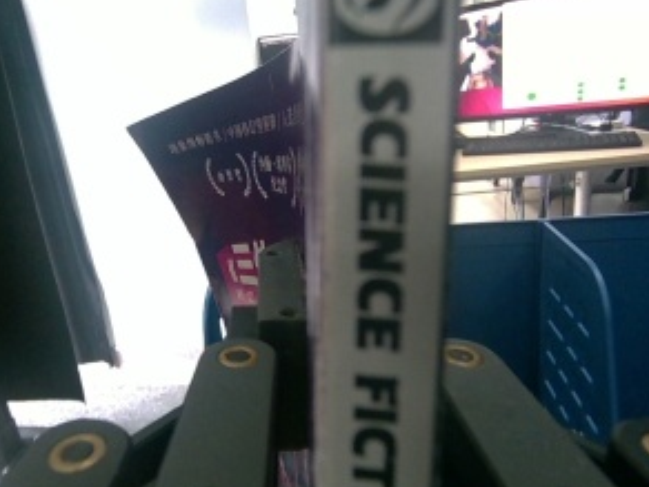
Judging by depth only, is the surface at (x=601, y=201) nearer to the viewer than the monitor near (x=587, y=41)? No.
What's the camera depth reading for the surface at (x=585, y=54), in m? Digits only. 1.46
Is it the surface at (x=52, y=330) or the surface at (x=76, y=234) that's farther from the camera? surface at (x=76, y=234)
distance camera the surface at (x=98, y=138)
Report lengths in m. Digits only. 1.68
